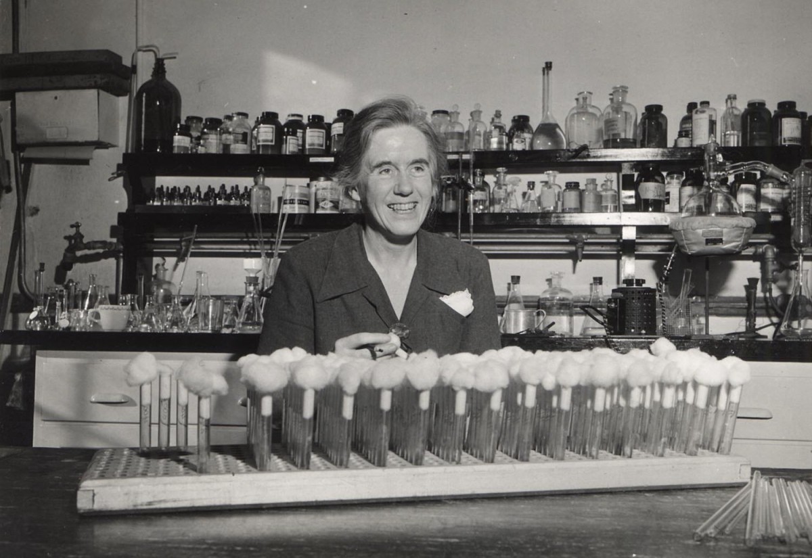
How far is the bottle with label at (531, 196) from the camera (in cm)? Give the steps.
Edge pixels: (529, 180), (529, 212)
Real size: about 12.9 cm
Size in the image = 212 - 180 = 32 px
Focal length: about 750 px
Distance from the camera = focal length * real size / size in the image = 750 * 12.9 / 32 = 302.3 cm
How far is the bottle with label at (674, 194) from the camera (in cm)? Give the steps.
Edge pixels: (675, 170), (670, 212)
Real size: about 16.7 cm
Size in the image = sqrt((675 - 670)^2 + (212 - 170)^2) = 42 px
Distance from the camera = focal length * real size / size in the image = 750 * 16.7 / 42 = 298.2 cm
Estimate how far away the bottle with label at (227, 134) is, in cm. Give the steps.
Edge pixels: (227, 114), (225, 153)
Real size: about 16.8 cm
Size in the image = sqrt((227 - 225)^2 + (153 - 114)^2) = 39 px
Distance from the camera = focal length * real size / size in the image = 750 * 16.8 / 39 = 323.1 cm
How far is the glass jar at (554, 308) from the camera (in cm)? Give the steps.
Edge pixels: (558, 271), (558, 335)
Real size: about 26.0 cm
Size in the image = 335 - 271 = 64 px
Distance from the camera = focal length * real size / size in the image = 750 * 26.0 / 64 = 304.7 cm
